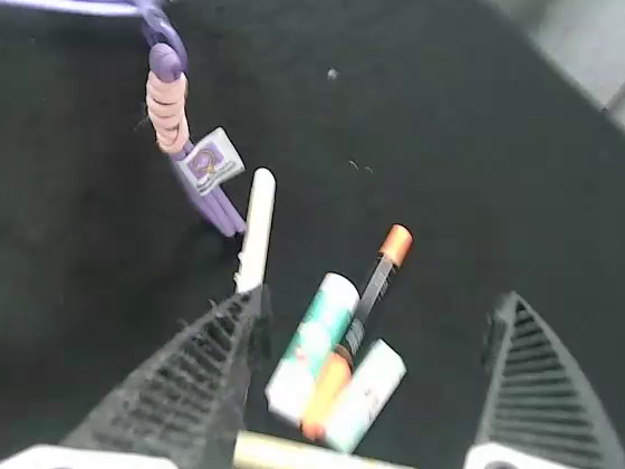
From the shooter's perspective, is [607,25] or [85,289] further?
[607,25]

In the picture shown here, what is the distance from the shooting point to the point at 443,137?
39.8 cm

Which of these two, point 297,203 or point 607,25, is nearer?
point 297,203

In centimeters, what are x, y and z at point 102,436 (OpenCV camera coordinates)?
(-3.5, 3.4, 8.4)

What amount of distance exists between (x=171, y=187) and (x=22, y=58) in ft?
0.488

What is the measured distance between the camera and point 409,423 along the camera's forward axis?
0.299 m

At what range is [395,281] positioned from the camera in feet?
1.108

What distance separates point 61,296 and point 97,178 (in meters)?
0.081

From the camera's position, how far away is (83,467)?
0.075 metres

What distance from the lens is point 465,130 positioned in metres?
0.405

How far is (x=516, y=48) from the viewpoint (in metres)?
0.461

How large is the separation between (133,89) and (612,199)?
14.68 inches

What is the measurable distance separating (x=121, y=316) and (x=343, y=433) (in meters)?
0.144

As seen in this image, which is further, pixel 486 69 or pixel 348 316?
pixel 486 69

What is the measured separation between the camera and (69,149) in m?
0.336

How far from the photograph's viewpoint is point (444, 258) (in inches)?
13.81

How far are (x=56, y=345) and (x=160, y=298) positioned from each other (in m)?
0.060

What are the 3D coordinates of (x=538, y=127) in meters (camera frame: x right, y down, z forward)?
(0.186, -0.088, 0.421)

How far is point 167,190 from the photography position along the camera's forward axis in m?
0.336

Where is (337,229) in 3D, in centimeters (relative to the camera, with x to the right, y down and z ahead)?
(1.7, -0.3, 34.6)

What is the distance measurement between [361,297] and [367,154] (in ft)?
0.368
